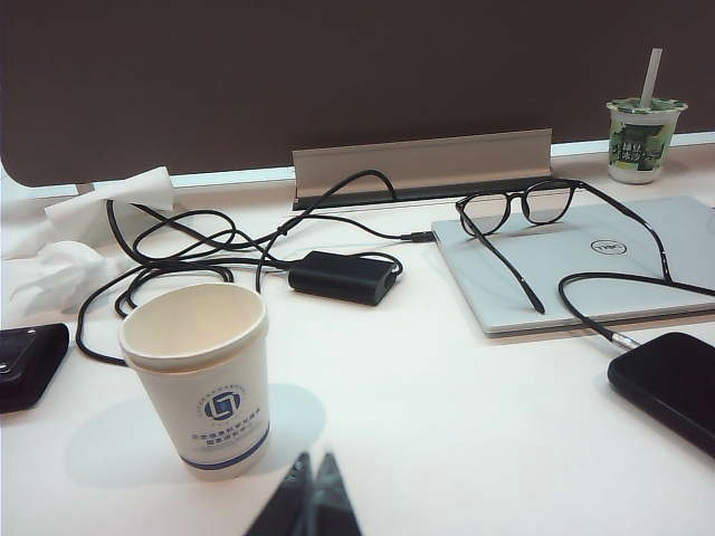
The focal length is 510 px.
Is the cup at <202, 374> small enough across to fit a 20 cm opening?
yes
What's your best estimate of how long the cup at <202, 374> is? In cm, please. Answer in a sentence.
The real-world length of the cup at <202, 374> comes to approximately 10.5 cm.
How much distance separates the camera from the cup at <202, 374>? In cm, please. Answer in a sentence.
Relative to the camera, the cup at <202, 374> sits at a depth of 24.8 cm.
